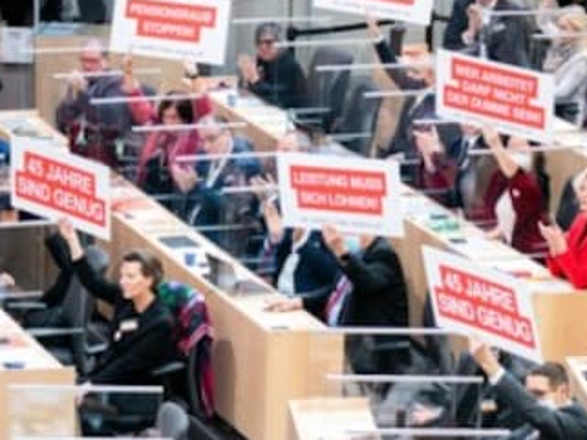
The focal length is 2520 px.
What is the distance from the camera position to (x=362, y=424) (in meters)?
9.61

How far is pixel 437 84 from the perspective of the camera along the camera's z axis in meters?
12.0

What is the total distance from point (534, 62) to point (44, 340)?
13.4ft

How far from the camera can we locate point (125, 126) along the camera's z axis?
13.7 m

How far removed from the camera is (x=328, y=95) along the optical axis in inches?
573

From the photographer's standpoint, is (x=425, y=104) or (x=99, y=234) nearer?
(x=99, y=234)

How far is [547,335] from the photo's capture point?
34.2 feet

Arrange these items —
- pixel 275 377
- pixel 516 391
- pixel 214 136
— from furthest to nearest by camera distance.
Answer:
pixel 214 136
pixel 275 377
pixel 516 391

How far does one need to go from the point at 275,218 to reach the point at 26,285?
121cm

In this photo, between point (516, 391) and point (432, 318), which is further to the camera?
point (432, 318)

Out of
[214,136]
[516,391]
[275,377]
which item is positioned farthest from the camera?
[214,136]

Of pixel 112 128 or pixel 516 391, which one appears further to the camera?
pixel 112 128

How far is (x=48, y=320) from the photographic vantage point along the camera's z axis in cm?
1162

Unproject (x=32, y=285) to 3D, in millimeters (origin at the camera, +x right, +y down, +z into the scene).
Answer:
(-1208, 304, 11725)

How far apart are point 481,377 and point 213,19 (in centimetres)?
452

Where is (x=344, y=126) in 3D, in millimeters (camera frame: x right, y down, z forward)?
(290, -529, 14308)

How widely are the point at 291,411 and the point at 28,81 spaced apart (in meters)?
8.64

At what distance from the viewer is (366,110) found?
14029 millimetres

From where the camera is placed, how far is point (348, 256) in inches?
432

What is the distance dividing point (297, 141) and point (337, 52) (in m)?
1.90

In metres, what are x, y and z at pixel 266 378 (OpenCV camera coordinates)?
(-0.11, 0.67, 10.60)

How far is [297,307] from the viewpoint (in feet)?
35.9

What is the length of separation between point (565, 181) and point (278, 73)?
267cm
